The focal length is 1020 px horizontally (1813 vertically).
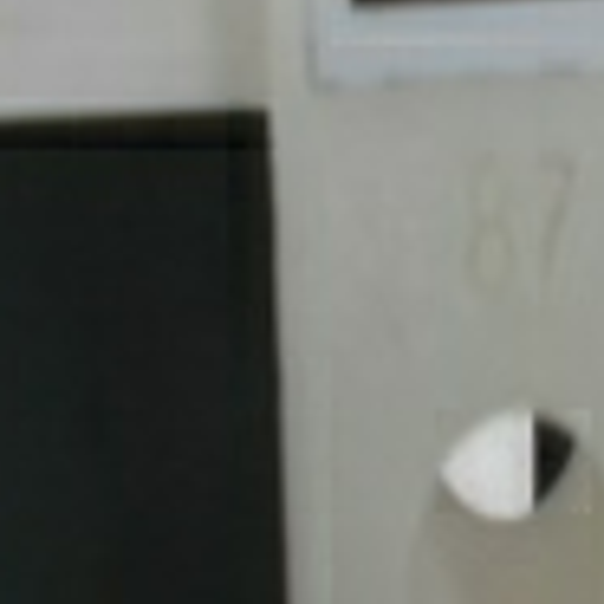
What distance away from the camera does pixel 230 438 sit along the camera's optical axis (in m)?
0.23

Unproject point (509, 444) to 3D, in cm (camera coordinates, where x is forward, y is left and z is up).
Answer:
(19.1, -3.9, -1.5)

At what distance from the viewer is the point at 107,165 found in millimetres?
229

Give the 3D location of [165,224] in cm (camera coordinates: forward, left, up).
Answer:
(22.9, 2.9, 1.0)

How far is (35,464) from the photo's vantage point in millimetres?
240

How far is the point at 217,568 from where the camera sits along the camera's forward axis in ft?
0.78

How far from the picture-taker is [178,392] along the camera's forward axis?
23.3 centimetres

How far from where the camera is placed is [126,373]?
0.23 m

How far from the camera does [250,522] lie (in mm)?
235

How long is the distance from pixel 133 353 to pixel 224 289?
0.02m

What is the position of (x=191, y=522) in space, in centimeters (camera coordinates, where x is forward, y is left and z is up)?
(23.7, 2.5, -2.8)

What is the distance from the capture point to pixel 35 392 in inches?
9.38

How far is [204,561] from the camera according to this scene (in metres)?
0.24
